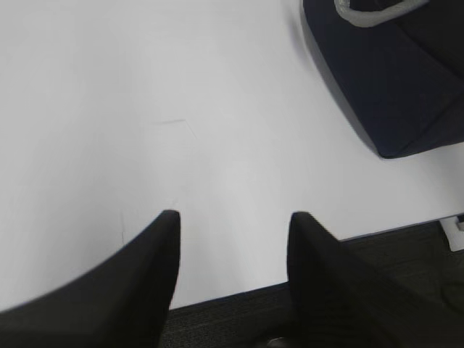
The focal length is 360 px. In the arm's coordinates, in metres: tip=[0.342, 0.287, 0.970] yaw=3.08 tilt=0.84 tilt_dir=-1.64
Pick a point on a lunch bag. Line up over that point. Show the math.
Lunch bag: at (395, 80)
Spot straight below the gripper: (229, 335)
Error right in the image ≈ 0.148 m
Error up in the image ≈ 0.196 m
Image right, in the arm's axes = (cos(yaw), sin(yaw)) = (cos(3.08), sin(3.08)) = (-0.998, 0.062)
Image up, in the arm's axes = (-sin(yaw), cos(yaw)) = (-0.062, -0.998)
Move = error right · image right + error up · image up = 0.148 · (-0.998, 0.062) + 0.196 · (-0.062, -0.998) = (-0.160, -0.186) m
Goal = tip + move = (0.342, 0.287) + (-0.160, -0.186) = (0.182, 0.101) m
Distance to move = √((-0.160)² + (-0.186)²) = 0.245 m
Already lined up (within 0.02 m)? 0.245 ≥ 0.02, so no
